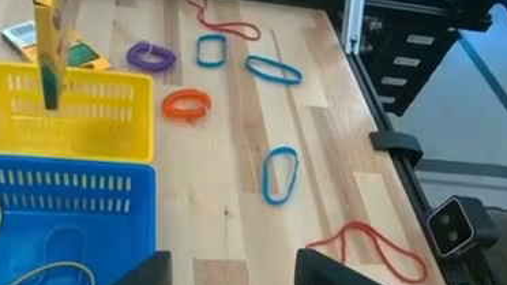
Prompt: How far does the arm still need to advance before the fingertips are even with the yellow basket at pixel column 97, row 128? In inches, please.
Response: 13.5 in.

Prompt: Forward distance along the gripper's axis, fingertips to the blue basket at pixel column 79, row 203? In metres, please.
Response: 0.250 m.

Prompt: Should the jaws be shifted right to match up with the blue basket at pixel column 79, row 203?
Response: No.

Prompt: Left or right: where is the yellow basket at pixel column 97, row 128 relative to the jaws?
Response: Left.

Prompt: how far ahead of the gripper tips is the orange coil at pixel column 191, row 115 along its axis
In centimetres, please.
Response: 38.1 cm.

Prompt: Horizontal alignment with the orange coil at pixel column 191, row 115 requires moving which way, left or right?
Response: Left.

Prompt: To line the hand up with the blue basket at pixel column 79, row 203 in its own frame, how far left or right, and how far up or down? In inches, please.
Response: Left: 4.4 in / down: 3.2 in.

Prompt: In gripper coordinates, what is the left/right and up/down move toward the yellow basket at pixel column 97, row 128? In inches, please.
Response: Left: 4.5 in / down: 1.4 in.

